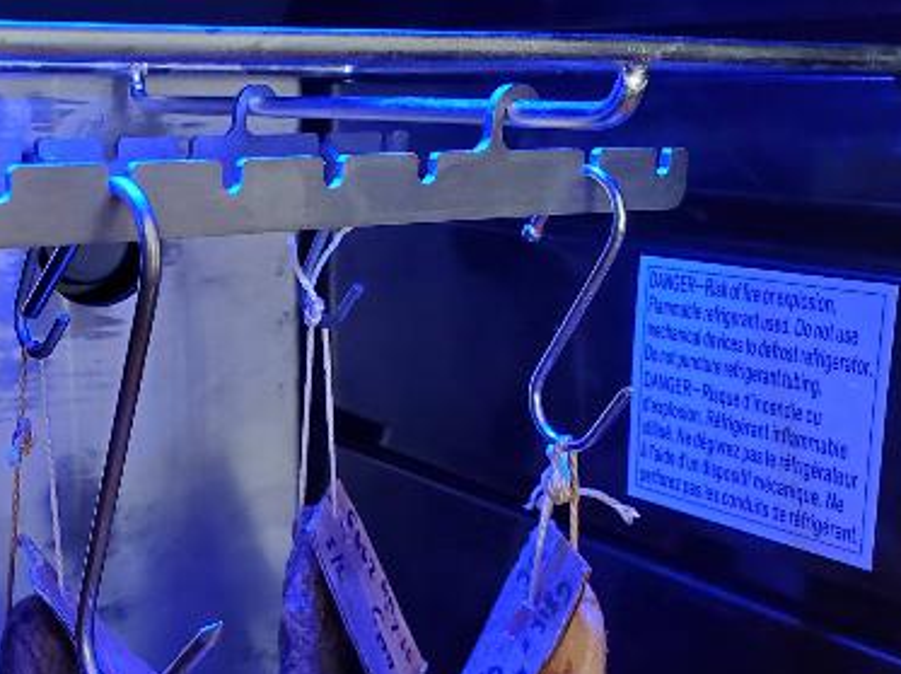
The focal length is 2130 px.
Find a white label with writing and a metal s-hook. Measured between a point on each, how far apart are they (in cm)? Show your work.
White label with writing: at (762, 402), depth ≈ 69.9 cm
Metal s-hook: at (109, 491), depth ≈ 57.5 cm
Gap across the image ≈ 21.2 cm
Depth gap = 69.9 − 57.5 = 12.4 cm
Straight-line distance = √(gap across the image² + depth gap²) = √(21.2² + 12.4²) = 24.6 cm
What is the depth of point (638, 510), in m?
0.75
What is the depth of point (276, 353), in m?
0.92
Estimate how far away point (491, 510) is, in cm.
83.1
